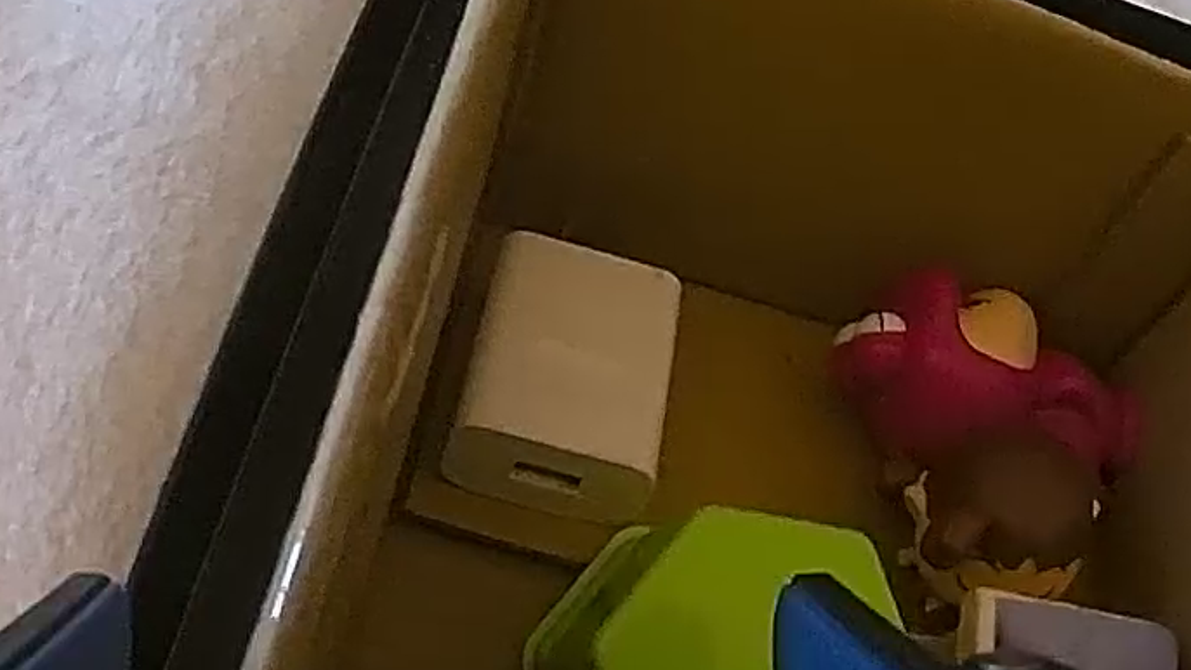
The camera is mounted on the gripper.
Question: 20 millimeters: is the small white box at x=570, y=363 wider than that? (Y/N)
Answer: Y

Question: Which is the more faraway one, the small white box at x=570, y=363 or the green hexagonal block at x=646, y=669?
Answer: The small white box

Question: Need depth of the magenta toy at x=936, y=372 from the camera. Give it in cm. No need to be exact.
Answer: Approximately 23 centimeters

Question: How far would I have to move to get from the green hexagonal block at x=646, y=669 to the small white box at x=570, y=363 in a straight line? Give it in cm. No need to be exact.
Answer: Approximately 7 centimeters

